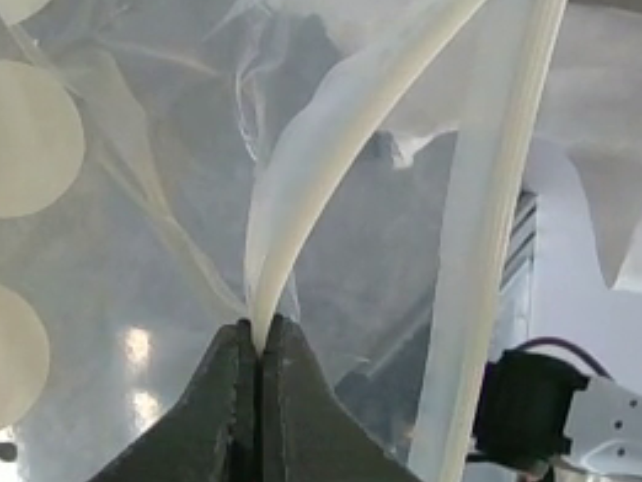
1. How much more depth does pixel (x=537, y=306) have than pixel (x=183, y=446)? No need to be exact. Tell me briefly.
Pixel (x=537, y=306) sits 39 inches further back.
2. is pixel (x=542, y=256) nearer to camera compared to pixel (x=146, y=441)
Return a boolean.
false
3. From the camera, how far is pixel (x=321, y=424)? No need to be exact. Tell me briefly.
I'd estimate 4 inches.
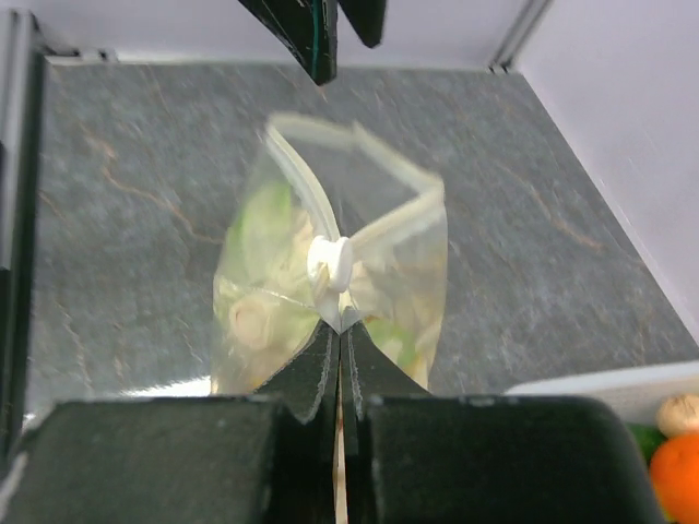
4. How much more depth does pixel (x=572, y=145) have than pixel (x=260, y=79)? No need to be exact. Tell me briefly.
Pixel (x=572, y=145) sits 4 inches further back.
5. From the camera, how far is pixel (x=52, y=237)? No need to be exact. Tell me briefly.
I'd estimate 15 inches.
